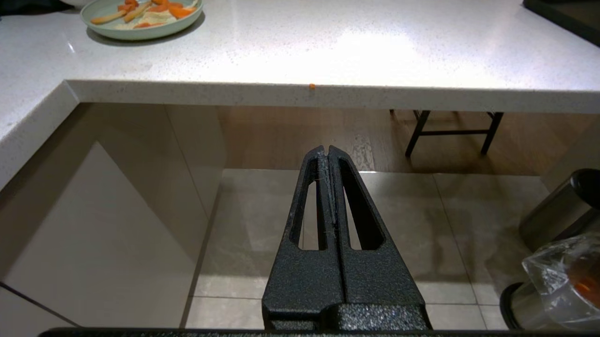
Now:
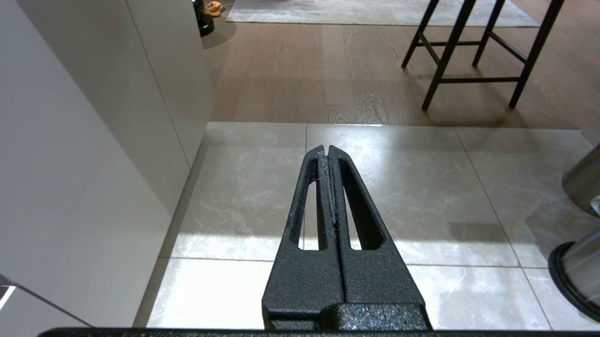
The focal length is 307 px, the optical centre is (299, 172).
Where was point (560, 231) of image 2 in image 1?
[513, 272]
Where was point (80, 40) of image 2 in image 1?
[145, 167]
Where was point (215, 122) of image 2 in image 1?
[228, 169]
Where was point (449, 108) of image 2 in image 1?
[429, 154]
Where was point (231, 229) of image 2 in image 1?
[242, 271]
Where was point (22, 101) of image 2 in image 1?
[117, 225]
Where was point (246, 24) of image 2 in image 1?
hidden
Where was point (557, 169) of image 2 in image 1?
[516, 214]
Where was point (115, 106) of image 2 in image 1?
[162, 201]
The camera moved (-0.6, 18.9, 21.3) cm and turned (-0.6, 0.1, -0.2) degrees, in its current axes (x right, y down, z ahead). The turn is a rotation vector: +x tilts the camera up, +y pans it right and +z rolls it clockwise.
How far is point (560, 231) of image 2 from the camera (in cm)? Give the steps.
Same point in image 1: (513, 272)
Lens distortion: small
Without the rotation = (513, 272) rotated by (0.6, -0.1, 0.2) degrees = (511, 269)
Parallax in x = 511 - 560 = -49 px
Pixels from centre = 511 - 299 = 212 px
Depth = (focal length * move right - pixels from centre * move ahead) / parallax = (307 * (-0.6) - 212 * 21.3) / (-49) = (-184.2 - 4515.6) / (-49) = -4699.8 / (-49) = 95.9 cm
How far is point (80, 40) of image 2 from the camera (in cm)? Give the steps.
Same point in image 1: (145, 167)
Lens distortion: small
Without the rotation = (145, 167) rotated by (0.6, -0.1, 0.2) degrees = (144, 163)
Parallax in y = 163 - 40 = 123 px
Pixels from centre = 163 - 172 = -9 px
Depth = (focal length * move down - pixels from centre * move ahead) / parallax = (307 * 18.9 - (-9) * 21.3) / 123 = (5802.3 - (-191.7)) / 123 = 5994 / 123 = 48.7 cm
